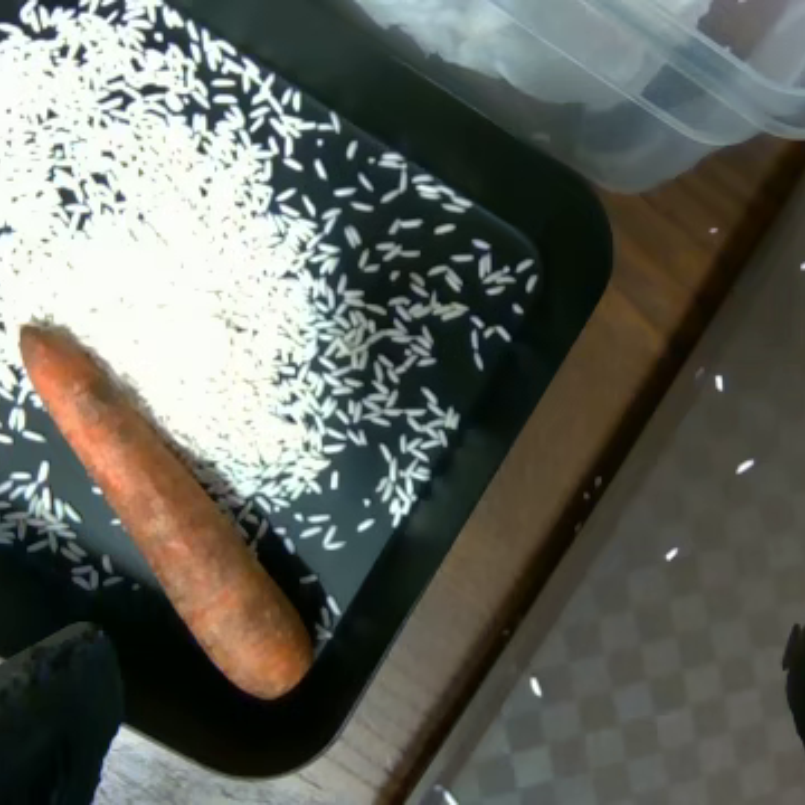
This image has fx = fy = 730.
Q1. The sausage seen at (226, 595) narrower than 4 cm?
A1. yes

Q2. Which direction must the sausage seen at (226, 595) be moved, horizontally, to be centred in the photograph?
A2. right

